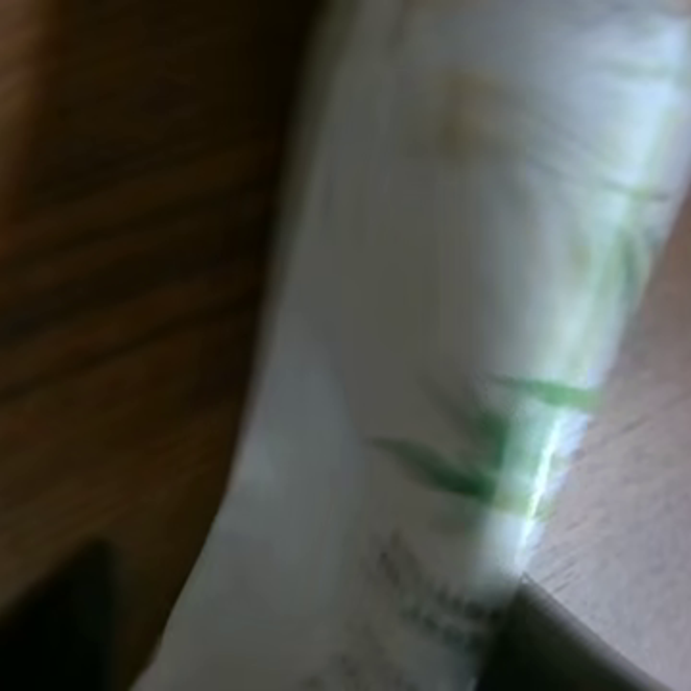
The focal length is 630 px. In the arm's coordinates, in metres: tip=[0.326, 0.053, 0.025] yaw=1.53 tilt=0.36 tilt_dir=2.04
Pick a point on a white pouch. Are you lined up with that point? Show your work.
White pouch: at (507, 121)
Spot straight below the gripper: (223, 477)
Offset right in the picture: about 0.056 m
Offset up in the picture: about 0.069 m
Picture right, in the arm's axes = (cos(yaw), sin(yaw)) = (cos(1.53), sin(1.53)) = (0.041, 0.999)
Picture up, in the arm's axes = (-sin(yaw), cos(yaw)) = (-0.999, 0.041)
Move = offset right * picture right + offset up * picture up = 0.056 * (0.041, 0.999) + 0.069 * (-0.999, 0.041) = (-0.067, 0.059) m
Goal = tip + move = (0.326, 0.053) + (-0.067, 0.059) = (0.259, 0.112) m
Length of the move = sqrt((-0.067)^2 + 0.059^2) = 0.089 m
Lined up (within 0.02 m)? 0.089 >= 0.02, so no
